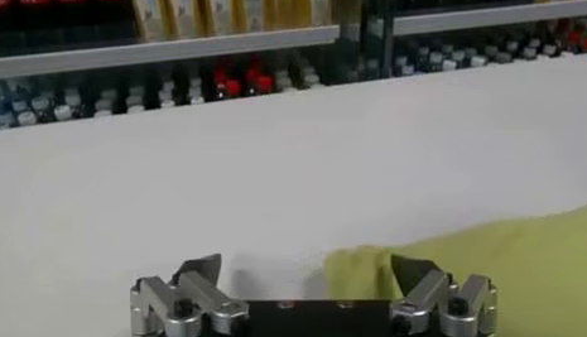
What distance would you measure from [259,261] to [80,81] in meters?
0.997

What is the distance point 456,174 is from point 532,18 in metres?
0.949

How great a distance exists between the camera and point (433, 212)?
0.911ft

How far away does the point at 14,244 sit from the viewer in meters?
0.257

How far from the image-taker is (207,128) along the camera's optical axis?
0.377 meters

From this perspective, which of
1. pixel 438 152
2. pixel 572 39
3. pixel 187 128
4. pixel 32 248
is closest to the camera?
pixel 32 248

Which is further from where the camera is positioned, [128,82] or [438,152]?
[128,82]

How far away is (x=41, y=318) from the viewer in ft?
0.695

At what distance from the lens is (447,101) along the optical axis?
0.413 meters

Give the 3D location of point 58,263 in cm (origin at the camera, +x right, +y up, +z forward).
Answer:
(-14.0, -5.6, 24.3)

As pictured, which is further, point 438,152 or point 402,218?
point 438,152

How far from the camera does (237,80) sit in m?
1.024

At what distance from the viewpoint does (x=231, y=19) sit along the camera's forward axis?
0.884 m

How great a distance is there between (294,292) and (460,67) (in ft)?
3.498

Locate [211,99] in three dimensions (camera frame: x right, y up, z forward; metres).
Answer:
(-0.200, 0.169, 1.005)

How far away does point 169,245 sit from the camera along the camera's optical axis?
255 millimetres

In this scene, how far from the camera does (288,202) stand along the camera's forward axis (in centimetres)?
28.9

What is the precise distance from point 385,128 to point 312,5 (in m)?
0.626

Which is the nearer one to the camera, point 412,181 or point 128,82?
point 412,181

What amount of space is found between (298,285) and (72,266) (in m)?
0.134

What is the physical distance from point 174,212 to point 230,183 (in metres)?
0.047

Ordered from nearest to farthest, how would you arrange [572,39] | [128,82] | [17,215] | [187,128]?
[17,215], [187,128], [128,82], [572,39]

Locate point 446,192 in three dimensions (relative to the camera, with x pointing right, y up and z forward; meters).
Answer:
(0.107, -0.017, 0.294)
